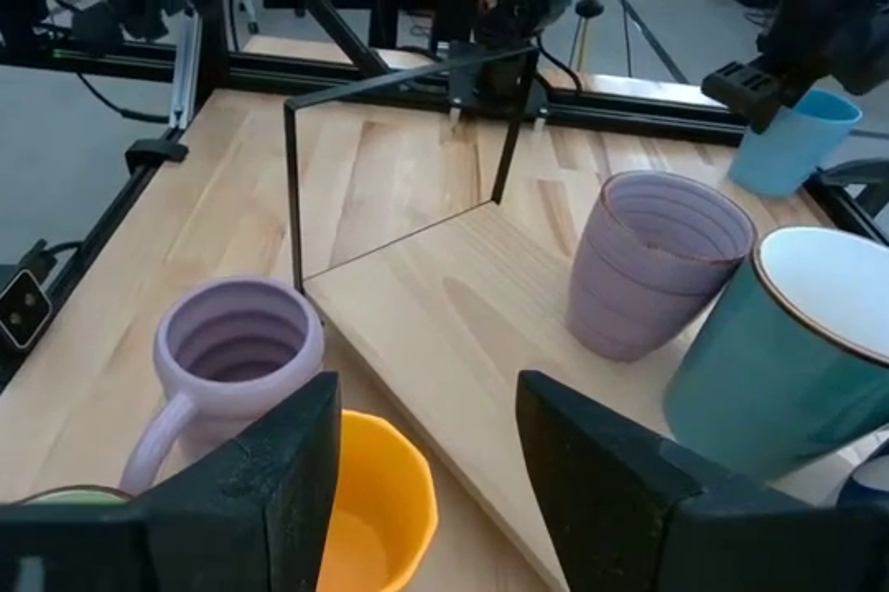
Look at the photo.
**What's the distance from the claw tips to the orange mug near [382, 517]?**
around 20.5 centimeters

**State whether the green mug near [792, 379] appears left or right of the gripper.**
right

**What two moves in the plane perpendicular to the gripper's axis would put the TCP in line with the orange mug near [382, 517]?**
left: 1.3 centimeters, down: 15.6 centimeters

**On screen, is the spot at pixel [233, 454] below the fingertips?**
yes

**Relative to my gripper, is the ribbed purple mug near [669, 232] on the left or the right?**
right

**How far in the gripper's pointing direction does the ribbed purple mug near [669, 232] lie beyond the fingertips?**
around 24.5 centimeters

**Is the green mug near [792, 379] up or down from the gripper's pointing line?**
down

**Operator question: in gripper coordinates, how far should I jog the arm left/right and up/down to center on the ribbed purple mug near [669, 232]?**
right: 17.5 centimeters, down: 2.6 centimeters

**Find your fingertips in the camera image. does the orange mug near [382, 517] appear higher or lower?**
lower

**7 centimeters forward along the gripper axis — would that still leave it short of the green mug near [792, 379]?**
yes

